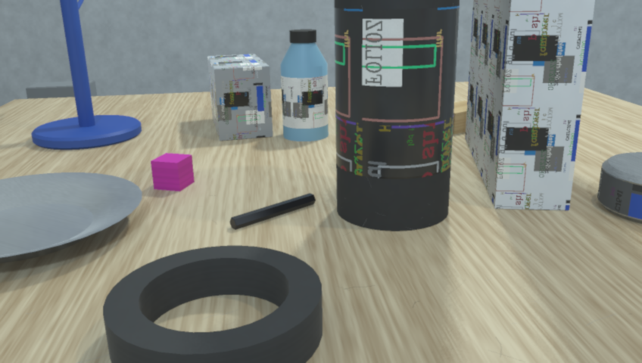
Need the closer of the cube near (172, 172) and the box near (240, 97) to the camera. the cube
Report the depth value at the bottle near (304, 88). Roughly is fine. approximately 66 centimeters
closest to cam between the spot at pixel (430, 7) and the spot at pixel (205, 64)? the spot at pixel (430, 7)
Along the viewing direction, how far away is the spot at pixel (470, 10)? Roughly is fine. approximately 274 centimeters
